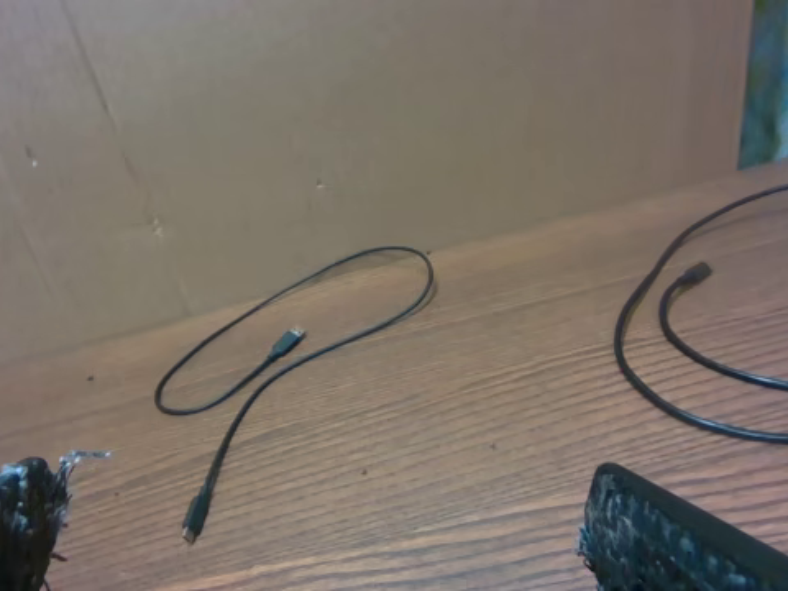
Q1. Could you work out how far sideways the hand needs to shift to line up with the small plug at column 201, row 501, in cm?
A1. Left: 8.9 cm.

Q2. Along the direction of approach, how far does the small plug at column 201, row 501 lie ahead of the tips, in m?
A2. 0.196 m.

